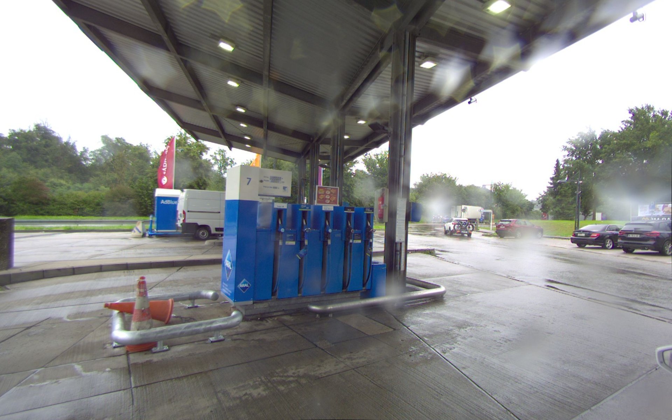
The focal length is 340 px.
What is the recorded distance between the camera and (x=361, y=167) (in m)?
65.8

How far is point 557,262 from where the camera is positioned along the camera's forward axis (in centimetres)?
1124

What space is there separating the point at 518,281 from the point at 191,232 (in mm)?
16329

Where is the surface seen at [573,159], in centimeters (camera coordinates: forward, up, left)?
(4718, 705, -3209)

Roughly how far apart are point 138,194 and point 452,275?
40734 mm

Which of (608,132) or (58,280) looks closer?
(58,280)

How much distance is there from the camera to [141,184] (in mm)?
39997

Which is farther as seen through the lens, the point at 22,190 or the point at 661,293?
the point at 22,190

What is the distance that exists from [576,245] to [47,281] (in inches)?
911

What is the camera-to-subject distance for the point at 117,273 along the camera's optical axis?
24.7ft

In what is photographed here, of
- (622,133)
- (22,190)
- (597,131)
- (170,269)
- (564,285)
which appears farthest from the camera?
(597,131)

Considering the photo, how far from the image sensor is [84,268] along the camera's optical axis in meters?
7.77

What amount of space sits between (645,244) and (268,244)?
19.6 m

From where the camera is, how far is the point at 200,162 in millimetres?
44113

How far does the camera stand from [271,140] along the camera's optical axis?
2134cm

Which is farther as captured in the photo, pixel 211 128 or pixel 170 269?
pixel 211 128

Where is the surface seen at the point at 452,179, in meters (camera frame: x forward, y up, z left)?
(79.91, 7.46, -26.35)

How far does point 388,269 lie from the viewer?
6477 millimetres

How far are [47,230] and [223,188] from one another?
69.0 feet

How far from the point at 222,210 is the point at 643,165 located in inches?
2050

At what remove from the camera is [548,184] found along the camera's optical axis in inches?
1839

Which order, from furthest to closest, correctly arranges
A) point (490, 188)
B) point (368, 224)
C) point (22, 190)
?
point (490, 188)
point (22, 190)
point (368, 224)

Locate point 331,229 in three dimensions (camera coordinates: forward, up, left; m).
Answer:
(5.41, -0.26, 0.10)
